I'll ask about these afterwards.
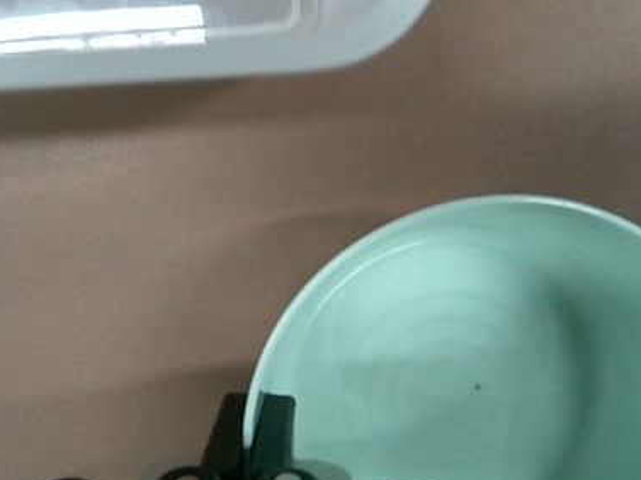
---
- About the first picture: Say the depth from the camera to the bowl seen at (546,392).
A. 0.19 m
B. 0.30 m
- A
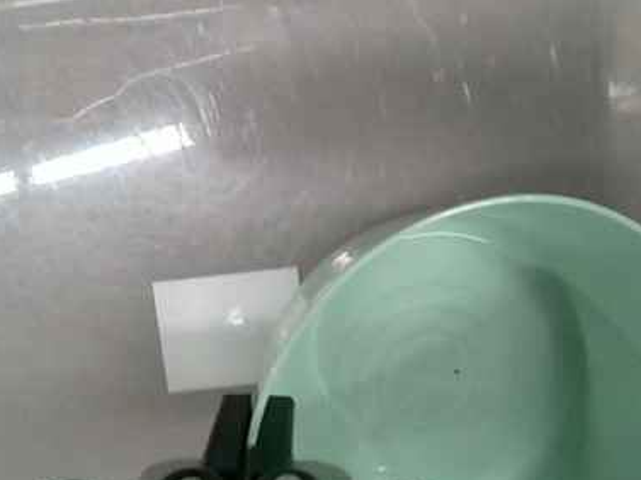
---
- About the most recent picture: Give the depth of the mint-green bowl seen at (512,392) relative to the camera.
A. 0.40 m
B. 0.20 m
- B
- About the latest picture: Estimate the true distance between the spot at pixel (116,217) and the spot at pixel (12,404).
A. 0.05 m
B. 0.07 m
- B
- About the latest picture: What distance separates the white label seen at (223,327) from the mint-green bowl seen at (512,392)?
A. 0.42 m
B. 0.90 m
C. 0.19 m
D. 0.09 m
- D
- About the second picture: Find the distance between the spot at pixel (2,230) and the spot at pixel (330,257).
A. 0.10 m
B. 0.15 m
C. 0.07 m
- A
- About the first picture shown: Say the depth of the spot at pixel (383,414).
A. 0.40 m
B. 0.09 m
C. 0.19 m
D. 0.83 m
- C
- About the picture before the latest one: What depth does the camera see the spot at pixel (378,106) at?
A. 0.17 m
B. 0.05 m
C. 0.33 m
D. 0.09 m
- A
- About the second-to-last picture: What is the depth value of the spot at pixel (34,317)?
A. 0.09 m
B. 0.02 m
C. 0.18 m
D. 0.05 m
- C
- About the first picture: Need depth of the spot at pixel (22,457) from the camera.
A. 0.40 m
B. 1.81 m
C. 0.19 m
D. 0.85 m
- C
